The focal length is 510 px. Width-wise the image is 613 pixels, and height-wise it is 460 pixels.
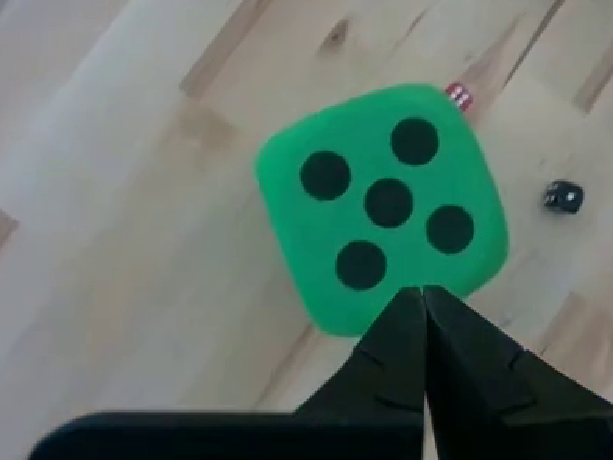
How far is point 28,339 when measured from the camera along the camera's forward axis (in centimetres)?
25.8

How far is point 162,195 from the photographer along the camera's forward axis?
0.835 ft

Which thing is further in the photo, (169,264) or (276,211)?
(169,264)

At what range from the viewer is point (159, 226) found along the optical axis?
25.5 cm

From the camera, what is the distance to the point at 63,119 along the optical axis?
0.846 ft

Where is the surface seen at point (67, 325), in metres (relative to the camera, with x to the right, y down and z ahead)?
(-0.111, 0.045, 0.257)

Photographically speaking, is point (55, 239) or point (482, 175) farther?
point (55, 239)

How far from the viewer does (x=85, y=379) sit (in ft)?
0.84

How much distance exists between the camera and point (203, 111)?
25.4cm

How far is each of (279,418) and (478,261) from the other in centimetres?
14.4

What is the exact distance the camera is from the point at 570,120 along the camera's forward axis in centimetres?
24.2

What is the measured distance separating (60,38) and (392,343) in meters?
0.25

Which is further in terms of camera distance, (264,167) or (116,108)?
(116,108)

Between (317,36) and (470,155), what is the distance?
0.393ft

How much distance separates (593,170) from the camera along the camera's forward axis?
0.790ft

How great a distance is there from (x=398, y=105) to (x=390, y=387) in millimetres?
126

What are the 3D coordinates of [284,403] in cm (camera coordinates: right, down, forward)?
(-1.0, 8.4, 25.0)

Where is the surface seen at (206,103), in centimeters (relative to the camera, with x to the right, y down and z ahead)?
(-4.8, -6.2, 25.4)

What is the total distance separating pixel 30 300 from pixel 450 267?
0.657 feet

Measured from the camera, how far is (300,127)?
0.18 m

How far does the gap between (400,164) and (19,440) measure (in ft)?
0.73
